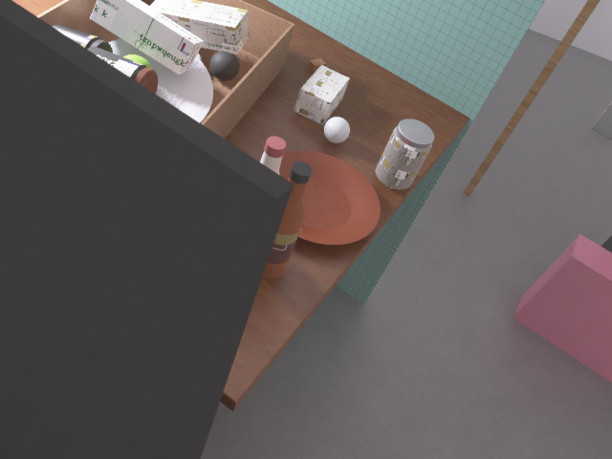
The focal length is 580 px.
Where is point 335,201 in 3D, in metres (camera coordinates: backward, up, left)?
(-1.150, 0.056, -0.058)

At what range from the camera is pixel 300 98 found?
1.288 meters

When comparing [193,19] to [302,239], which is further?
[193,19]

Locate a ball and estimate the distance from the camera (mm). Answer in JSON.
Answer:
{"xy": [225, 65], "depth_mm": 1269}

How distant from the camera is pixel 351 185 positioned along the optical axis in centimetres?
118.3

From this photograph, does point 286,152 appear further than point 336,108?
No

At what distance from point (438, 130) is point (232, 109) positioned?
54.0cm

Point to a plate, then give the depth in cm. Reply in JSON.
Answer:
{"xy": [334, 199], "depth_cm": 115.2}

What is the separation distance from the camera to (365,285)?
6.738 ft

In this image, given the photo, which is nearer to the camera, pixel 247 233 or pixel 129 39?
pixel 247 233

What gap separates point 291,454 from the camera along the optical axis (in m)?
1.683

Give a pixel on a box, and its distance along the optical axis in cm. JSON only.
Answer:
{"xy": [321, 95], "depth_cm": 127.5}

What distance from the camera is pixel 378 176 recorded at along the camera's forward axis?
1227 millimetres

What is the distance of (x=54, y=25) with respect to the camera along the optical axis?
110.9cm

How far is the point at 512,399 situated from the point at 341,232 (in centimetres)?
127.0

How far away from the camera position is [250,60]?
139.9 cm

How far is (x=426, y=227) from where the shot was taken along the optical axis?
2478 millimetres

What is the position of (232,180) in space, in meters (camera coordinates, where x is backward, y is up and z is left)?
(-0.389, 0.033, 0.049)

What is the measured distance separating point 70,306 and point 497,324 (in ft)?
6.154

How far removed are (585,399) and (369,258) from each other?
0.958 meters
